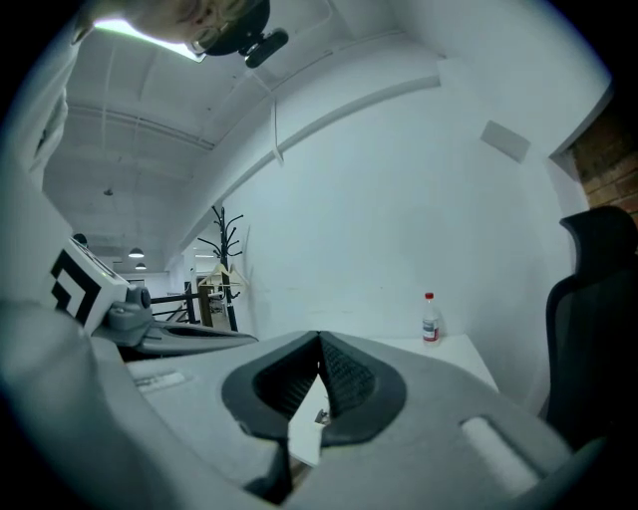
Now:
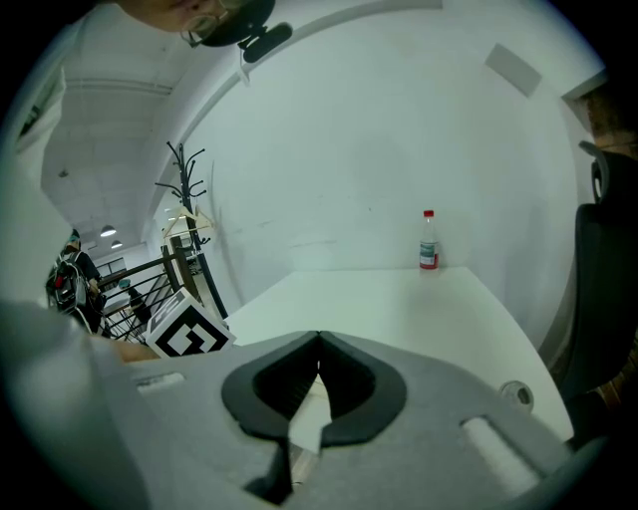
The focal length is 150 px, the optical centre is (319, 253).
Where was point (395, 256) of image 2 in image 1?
[403, 327]
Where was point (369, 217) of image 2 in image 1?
[380, 294]
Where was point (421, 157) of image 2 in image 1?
[423, 244]
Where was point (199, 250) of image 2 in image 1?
[230, 303]
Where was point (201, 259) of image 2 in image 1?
[230, 311]
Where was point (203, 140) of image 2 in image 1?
[242, 205]
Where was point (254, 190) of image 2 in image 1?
[284, 260]
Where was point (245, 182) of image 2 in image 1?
[277, 251]
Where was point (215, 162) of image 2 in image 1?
[251, 227]
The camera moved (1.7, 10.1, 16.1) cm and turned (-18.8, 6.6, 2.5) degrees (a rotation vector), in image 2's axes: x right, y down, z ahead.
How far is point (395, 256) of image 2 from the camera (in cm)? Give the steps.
In image 1: (403, 327)
Lens distortion: too large to triangulate
Estimated depth ≈ 59.3 cm
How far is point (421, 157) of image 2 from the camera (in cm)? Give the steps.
In image 1: (423, 244)
Lens distortion: too large to triangulate
Estimated depth ≈ 44.6 cm
